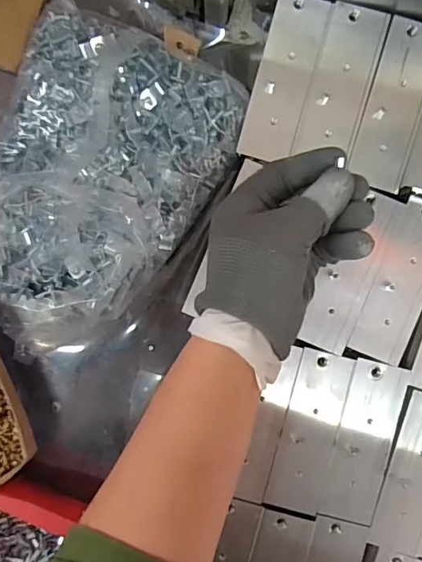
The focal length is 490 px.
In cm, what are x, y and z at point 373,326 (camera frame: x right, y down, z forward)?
(12.4, 3.5, 37.2)

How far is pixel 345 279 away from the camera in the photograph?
372 millimetres

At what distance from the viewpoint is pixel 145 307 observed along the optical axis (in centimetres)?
39.9

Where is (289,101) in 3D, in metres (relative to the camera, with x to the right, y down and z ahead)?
(0.059, -0.132, 0.370)

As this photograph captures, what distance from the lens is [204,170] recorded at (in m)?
0.363

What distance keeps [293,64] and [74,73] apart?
0.157 meters

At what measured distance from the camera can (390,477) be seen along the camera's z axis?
37.1 centimetres

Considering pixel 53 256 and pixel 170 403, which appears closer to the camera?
pixel 170 403

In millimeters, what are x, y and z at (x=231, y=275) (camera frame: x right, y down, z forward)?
(12, -3, 271)

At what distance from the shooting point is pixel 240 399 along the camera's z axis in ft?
0.900

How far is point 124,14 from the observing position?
1.278 ft

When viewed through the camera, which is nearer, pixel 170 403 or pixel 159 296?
pixel 170 403

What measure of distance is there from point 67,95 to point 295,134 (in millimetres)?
167

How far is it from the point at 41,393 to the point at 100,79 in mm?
246

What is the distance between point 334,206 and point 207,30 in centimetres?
20.9

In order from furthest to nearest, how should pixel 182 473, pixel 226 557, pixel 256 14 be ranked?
pixel 256 14 > pixel 226 557 > pixel 182 473

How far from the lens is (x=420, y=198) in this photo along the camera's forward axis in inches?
14.62

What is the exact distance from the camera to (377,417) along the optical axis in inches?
14.57

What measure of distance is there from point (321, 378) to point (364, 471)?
0.080 metres

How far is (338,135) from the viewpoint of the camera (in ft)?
1.218

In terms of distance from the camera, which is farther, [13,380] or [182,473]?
[13,380]

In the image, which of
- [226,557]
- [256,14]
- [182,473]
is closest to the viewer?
[182,473]

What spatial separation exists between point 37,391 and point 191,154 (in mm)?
227
